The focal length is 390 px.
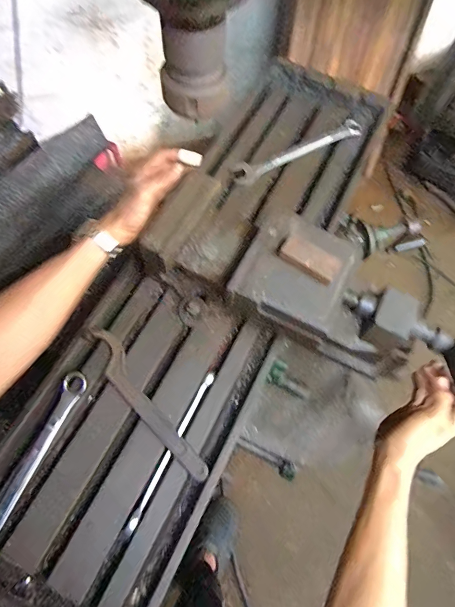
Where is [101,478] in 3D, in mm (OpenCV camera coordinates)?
(-158, 219, 488)

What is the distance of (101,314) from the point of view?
1.868ft

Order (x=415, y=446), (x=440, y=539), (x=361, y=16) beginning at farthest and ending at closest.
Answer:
(x=440, y=539), (x=361, y=16), (x=415, y=446)

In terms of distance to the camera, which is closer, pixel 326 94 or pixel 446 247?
pixel 326 94

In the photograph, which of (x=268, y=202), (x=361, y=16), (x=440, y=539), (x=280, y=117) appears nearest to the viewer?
(x=268, y=202)

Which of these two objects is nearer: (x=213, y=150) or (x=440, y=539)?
(x=213, y=150)

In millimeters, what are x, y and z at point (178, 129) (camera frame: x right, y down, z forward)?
(-213, -761, 1710)

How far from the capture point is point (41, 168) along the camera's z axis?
27.16 inches

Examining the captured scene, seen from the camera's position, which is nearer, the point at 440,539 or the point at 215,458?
the point at 215,458

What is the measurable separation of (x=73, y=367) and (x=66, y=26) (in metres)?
1.278

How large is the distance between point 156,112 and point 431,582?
2.152 m

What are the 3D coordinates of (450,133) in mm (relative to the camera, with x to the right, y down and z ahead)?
(959, -735, 1682)

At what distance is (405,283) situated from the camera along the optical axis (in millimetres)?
1581

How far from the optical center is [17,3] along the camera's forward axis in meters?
1.153

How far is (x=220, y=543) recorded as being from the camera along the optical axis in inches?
48.76

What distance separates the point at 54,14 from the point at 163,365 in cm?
129.0

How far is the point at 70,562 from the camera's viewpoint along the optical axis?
0.449 metres

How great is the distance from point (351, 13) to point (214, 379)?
4.582 ft

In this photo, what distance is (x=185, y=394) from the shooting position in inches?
20.85

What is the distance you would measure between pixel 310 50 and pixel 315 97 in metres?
0.749

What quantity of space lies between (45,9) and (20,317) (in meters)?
1.273

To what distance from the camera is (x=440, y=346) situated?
1.535 feet

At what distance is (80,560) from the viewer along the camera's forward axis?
1.477 ft
